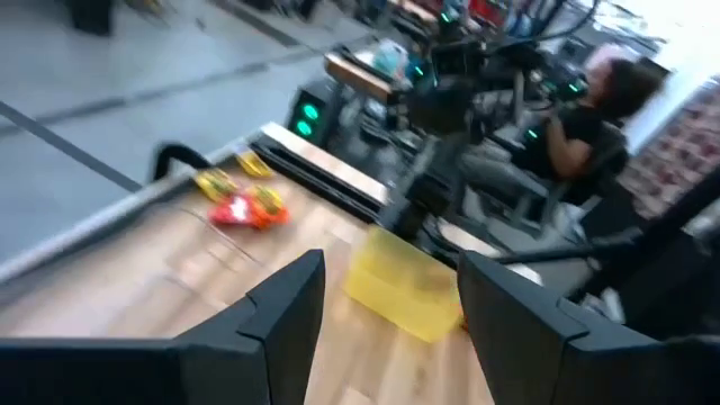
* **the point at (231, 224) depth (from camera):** 599 mm
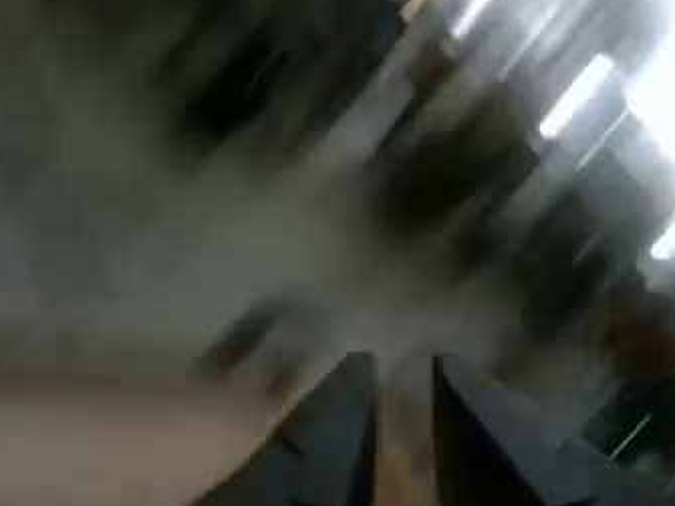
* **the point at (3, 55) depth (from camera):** 2334 mm
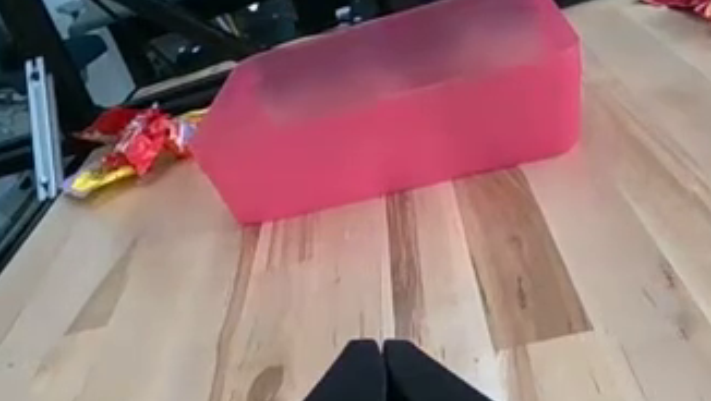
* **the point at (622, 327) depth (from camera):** 308 mm
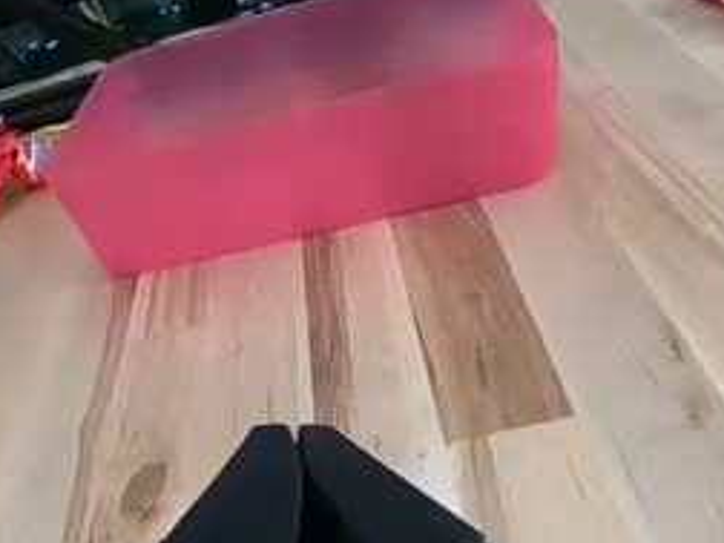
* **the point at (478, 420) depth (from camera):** 330 mm
